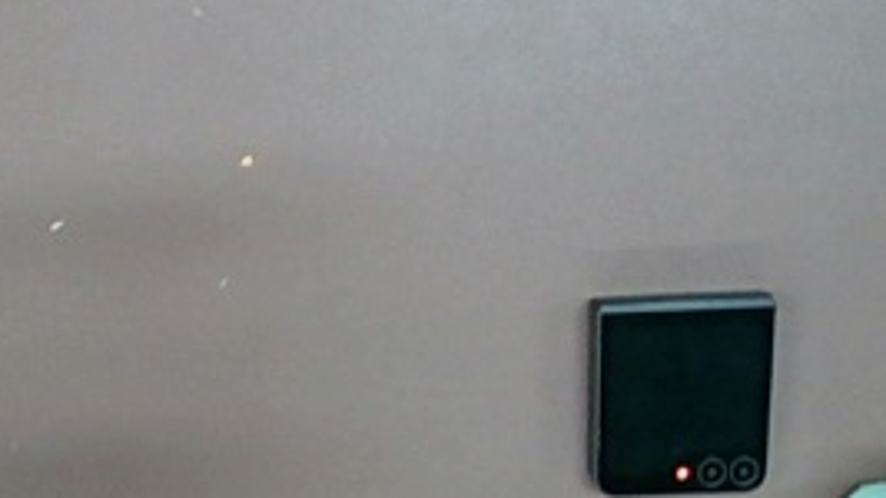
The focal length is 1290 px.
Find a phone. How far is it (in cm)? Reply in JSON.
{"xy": [685, 393], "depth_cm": 52.7}
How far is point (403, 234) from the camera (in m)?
0.527
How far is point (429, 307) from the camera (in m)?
0.535
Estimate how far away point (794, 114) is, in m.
0.506
